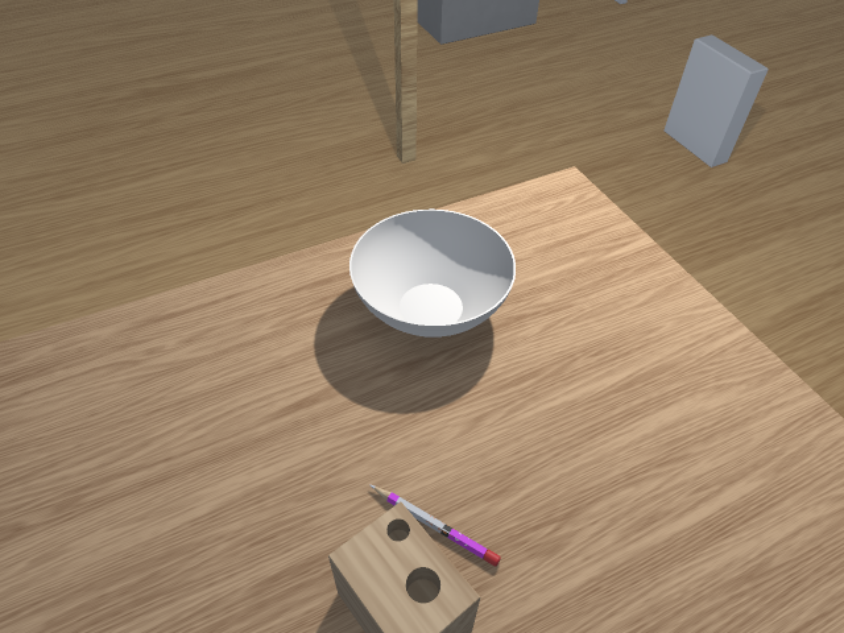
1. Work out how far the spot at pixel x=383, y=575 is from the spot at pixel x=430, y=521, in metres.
0.096
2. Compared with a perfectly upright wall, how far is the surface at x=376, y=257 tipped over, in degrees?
34
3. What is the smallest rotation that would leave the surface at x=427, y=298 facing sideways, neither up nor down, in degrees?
90
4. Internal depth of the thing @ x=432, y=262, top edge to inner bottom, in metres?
0.061
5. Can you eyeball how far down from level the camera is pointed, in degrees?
49
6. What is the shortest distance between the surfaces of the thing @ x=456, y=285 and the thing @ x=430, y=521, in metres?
0.134
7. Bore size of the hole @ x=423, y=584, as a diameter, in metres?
0.022
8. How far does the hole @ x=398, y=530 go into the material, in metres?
0.018
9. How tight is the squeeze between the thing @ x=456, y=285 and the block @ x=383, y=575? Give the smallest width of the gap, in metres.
0.163
